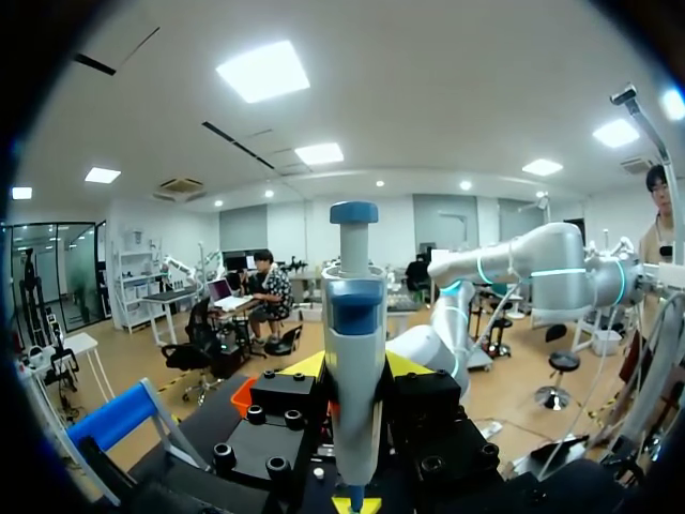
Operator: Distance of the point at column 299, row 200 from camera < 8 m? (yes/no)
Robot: yes
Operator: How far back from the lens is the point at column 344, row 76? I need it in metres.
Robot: about 1.340 m
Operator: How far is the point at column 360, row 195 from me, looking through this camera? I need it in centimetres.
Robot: about 531.6 cm
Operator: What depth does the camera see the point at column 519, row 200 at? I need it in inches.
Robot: about 190.6 in
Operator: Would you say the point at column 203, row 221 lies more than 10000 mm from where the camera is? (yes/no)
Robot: no
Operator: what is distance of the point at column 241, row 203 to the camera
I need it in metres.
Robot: about 5.105 m
